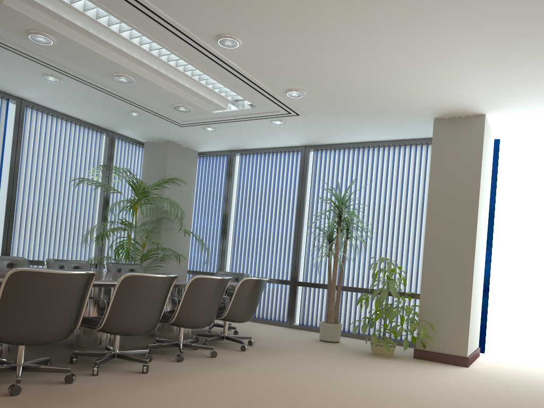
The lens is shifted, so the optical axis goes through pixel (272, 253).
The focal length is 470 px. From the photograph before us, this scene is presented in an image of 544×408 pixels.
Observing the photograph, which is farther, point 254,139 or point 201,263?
point 201,263

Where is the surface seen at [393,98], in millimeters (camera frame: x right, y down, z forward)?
(1404, -1788, 5395)

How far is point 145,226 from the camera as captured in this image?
838 cm

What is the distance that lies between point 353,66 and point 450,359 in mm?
3560

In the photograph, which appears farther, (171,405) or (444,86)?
(444,86)

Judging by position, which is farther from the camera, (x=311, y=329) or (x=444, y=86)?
(x=311, y=329)

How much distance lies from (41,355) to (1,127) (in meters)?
3.79

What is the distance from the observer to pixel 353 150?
7469 millimetres

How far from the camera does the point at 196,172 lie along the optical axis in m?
9.12

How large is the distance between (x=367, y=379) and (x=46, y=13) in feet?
14.1

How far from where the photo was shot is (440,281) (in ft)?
19.0

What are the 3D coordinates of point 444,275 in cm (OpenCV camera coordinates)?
(212, 27, 576)

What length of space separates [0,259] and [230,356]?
108 inches

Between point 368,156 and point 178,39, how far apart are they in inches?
154

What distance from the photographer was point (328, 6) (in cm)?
363

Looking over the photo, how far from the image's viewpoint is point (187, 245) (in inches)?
346

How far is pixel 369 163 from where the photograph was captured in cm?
736

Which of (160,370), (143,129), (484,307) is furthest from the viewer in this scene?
(484,307)

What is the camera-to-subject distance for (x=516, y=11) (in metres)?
3.48

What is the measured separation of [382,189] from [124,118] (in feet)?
13.4

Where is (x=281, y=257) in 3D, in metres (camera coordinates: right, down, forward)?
(0.16, 0.06, 8.08)

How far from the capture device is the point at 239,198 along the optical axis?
8.61 meters

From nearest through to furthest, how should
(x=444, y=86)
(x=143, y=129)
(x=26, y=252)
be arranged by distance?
(x=444, y=86)
(x=26, y=252)
(x=143, y=129)
